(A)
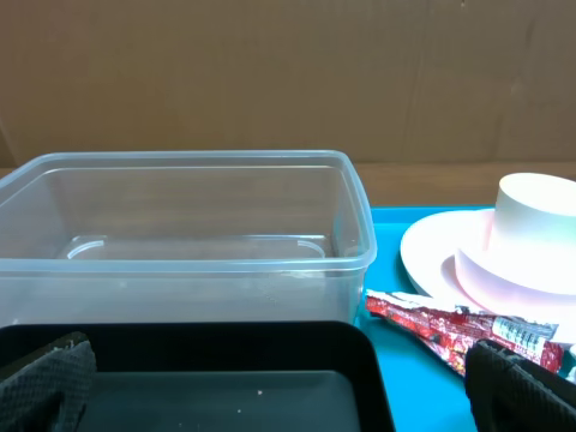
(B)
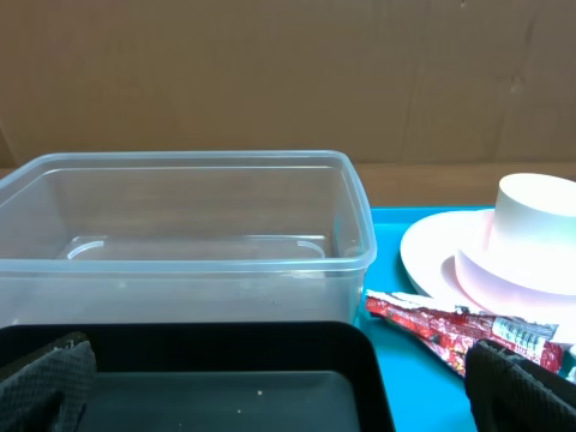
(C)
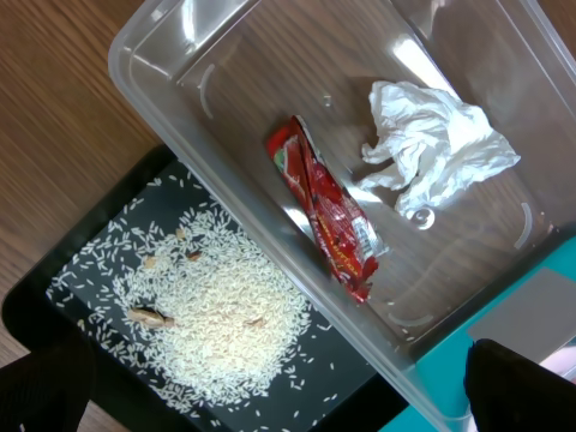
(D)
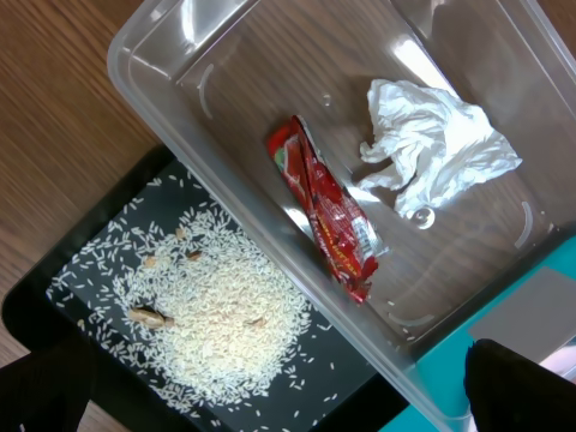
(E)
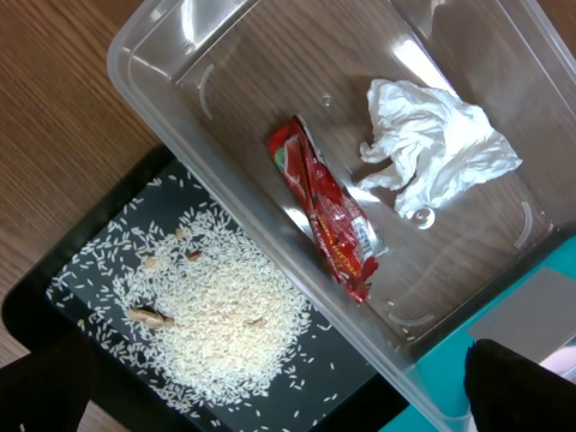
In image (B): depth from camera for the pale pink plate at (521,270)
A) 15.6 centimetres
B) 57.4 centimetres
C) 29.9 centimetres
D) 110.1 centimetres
C) 29.9 centimetres
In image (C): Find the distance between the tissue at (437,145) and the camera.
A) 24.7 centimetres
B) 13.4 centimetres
A) 24.7 centimetres
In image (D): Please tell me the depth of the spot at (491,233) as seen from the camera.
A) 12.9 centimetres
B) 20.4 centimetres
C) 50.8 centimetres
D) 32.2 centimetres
D) 32.2 centimetres
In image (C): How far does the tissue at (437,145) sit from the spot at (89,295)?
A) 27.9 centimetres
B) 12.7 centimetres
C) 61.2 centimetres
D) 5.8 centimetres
A) 27.9 centimetres
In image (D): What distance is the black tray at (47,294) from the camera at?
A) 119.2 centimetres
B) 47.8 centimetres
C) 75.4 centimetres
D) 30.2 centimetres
D) 30.2 centimetres
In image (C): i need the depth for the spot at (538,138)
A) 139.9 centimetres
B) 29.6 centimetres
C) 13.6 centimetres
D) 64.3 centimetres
B) 29.6 centimetres
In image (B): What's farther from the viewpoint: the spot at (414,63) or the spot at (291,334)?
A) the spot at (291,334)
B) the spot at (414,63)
B) the spot at (414,63)
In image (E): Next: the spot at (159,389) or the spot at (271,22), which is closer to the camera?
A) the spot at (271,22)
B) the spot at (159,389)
A) the spot at (271,22)
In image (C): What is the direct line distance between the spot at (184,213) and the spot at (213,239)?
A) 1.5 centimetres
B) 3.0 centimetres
B) 3.0 centimetres
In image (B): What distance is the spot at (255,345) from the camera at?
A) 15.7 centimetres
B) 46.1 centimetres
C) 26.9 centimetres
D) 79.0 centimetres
C) 26.9 centimetres
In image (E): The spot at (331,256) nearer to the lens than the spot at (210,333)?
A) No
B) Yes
B) Yes
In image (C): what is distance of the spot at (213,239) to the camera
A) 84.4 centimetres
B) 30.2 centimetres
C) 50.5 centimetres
B) 30.2 centimetres
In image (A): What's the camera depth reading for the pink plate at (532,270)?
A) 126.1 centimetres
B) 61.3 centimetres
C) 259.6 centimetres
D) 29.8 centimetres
D) 29.8 centimetres
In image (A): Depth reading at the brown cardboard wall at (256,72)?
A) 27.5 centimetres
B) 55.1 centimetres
B) 55.1 centimetres
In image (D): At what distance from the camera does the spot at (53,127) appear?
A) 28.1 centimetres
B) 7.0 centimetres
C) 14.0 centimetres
A) 28.1 centimetres
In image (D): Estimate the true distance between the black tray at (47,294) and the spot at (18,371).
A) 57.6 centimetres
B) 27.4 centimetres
B) 27.4 centimetres
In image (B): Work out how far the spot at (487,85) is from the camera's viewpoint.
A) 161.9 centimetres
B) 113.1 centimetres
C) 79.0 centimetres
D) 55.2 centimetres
D) 55.2 centimetres
